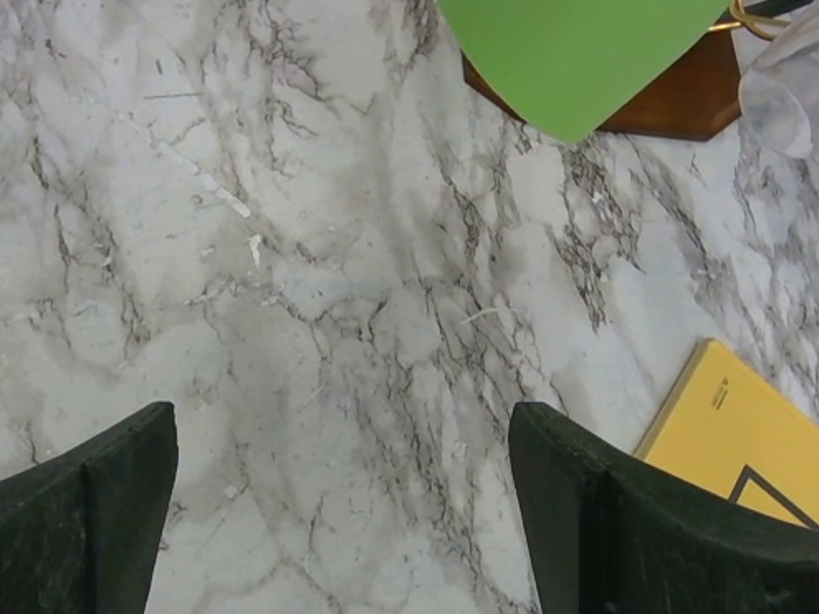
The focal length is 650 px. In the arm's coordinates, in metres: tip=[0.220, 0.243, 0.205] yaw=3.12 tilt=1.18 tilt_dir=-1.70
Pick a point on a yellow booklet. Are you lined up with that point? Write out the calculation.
Yellow booklet: at (725, 431)
Where the gripper would land, going straight down: (258, 474)
Error right in the image ≈ 0.272 m
Error up in the image ≈ 0.026 m
Image right, in the arm's axes = (cos(yaw), sin(yaw)) = (cos(3.12), sin(3.12)) = (-1.000, 0.022)
Image up, in the arm's axes = (-sin(yaw), cos(yaw)) = (-0.022, -1.000)
Move = error right × image right + error up × image up = 0.272 × (-1.000, 0.022) + 0.026 × (-0.022, -1.000) = (-0.273, -0.020) m
Goal = tip + move = (0.220, 0.243) + (-0.273, -0.020) = (-0.053, 0.223) m
Length of the move = √((-0.273)² + (-0.020)²) = 0.274 m
Lined up (within 0.02 m)? 0.274 ≥ 0.02, so no
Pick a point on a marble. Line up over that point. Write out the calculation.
Marble: at (202, 174)
Where the gripper would land, going straight down: (258, 474)
Error right in the image ≈ -0.037 m
Error up in the image ≈ 0.161 m
Image right, in the arm's axes = (cos(yaw), sin(yaw)) = (cos(3.12), sin(3.12)) = (-1.000, 0.022)
Image up, in the arm's axes = (-sin(yaw), cos(yaw)) = (-0.022, -1.000)
Move = error right × image right + error up × image up = -0.037 × (-1.000, 0.022) + 0.161 × (-0.022, -1.000) = (0.033, -0.162) m
Goal = tip + move = (0.220, 0.243) + (0.033, -0.162) = (0.253, 0.081) m
Length of the move = √(0.033² + (-0.162)²) = 0.165 m
Lined up to begin with (within 0.02 m)? 0.165 ≥ 0.02, so no
